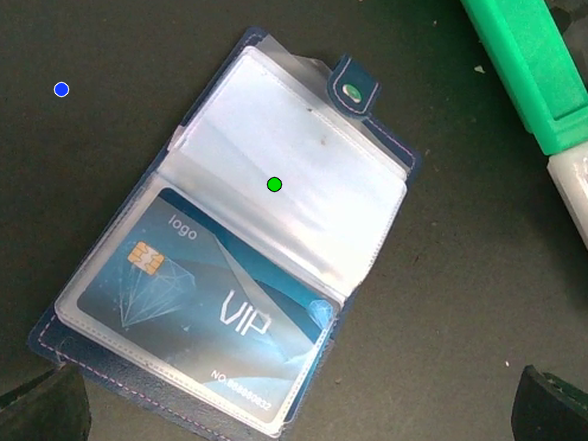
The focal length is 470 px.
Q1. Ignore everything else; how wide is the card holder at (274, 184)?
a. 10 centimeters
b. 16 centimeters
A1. a.

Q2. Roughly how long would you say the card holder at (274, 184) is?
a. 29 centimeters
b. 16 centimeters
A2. b.

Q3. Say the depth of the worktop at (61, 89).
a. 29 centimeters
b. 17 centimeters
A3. b.

